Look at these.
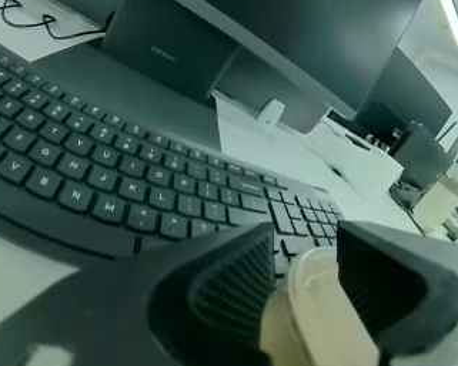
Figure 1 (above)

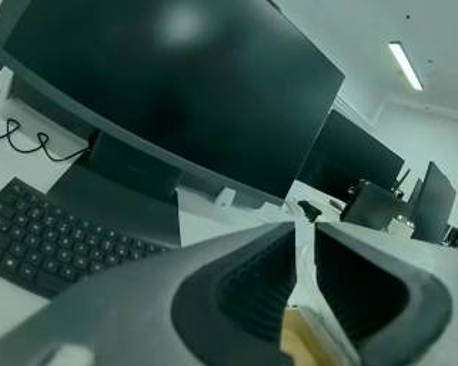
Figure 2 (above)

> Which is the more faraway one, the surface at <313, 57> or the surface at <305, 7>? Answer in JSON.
{"answer": "surface at <305, 7>"}
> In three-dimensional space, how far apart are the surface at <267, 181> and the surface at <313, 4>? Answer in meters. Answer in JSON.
{"answer_m": 3.696}
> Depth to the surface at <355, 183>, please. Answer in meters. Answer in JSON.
{"answer_m": 0.967}
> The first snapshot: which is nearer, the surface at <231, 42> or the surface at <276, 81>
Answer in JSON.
{"answer": "surface at <231, 42>"}
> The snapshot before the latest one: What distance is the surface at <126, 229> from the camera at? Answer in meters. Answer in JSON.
{"answer_m": 0.124}
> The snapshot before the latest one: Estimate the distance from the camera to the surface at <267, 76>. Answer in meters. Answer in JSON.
{"answer_m": 0.376}
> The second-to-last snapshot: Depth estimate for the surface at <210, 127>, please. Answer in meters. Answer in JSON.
{"answer_m": 0.273}
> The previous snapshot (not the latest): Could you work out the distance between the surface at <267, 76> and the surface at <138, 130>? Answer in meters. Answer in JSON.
{"answer_m": 0.291}
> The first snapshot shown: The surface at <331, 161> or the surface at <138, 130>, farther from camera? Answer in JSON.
{"answer": "surface at <331, 161>"}
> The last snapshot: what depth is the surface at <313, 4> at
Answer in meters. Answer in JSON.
{"answer_m": 2.484}
